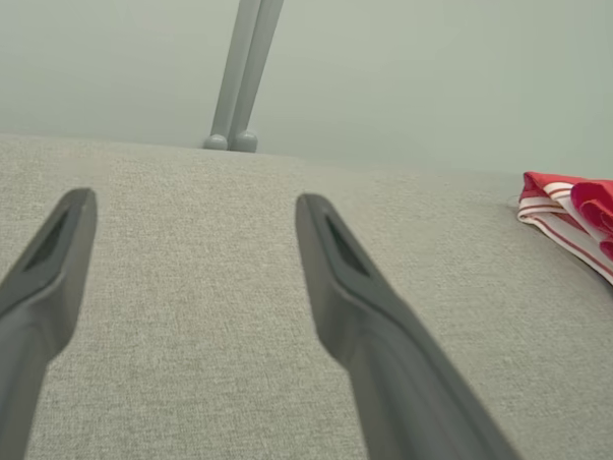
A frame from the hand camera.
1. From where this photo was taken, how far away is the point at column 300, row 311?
Approximately 0.299 m
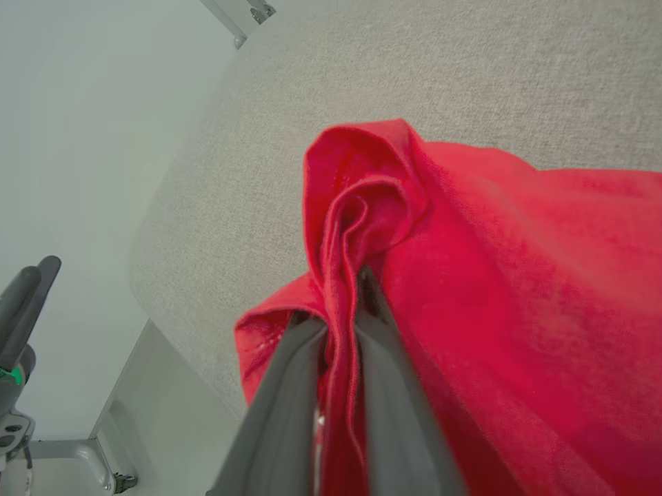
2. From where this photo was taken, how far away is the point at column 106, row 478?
Approximately 0.918 m
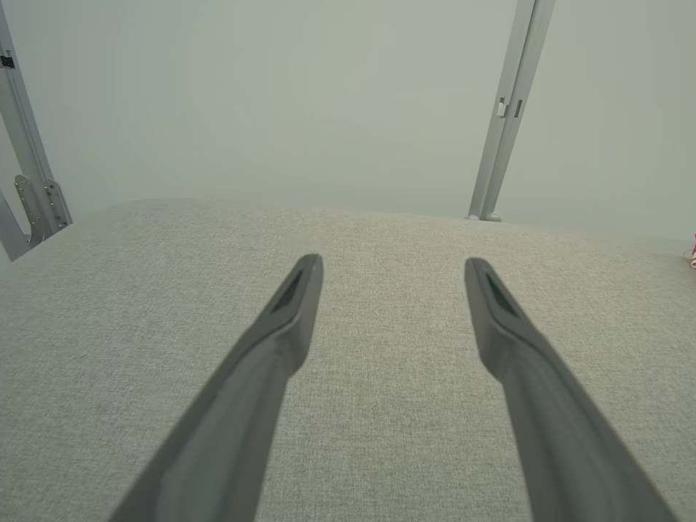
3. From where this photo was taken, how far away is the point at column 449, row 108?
Approximately 0.679 m
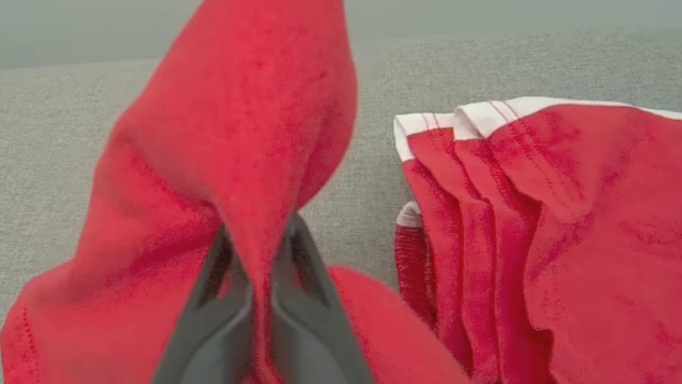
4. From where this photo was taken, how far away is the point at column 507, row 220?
Approximately 0.212 m
